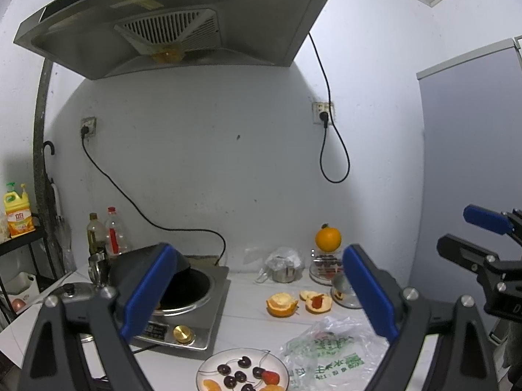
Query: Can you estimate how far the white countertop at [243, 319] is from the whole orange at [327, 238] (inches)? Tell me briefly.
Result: 15.1 inches or so.
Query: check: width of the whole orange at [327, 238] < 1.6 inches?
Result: no
